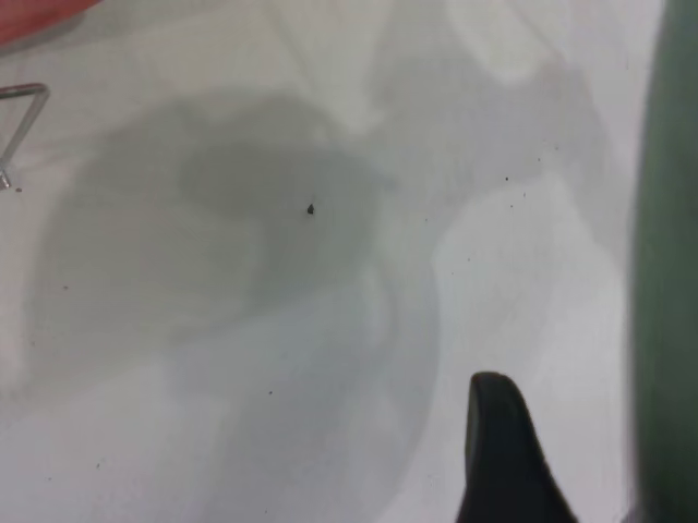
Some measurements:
Input: Depth-wise, how much farther is the spot at x=300, y=195 than the spot at x=28, y=289?
Output: 7.5 cm
Input: What's the range from the camera to the spot at x=510, y=343?
Output: 38.6 cm
Input: Let me know whether the spot at x=613, y=74 is farther from the camera than 38 cm.
Output: yes
